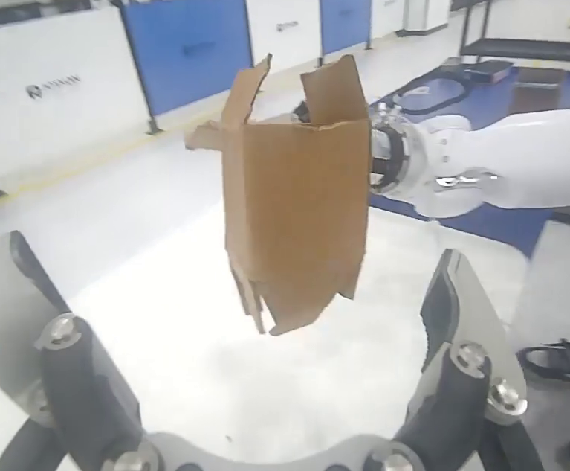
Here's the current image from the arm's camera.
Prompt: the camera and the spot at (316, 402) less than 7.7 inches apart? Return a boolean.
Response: False

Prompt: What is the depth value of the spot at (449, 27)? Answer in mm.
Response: 6016 millimeters

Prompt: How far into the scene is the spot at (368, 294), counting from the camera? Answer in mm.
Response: 550 millimeters

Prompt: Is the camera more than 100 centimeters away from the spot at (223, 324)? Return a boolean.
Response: False

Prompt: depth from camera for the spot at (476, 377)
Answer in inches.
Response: 3.1 inches

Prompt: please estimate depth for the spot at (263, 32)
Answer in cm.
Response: 400.8 centimeters

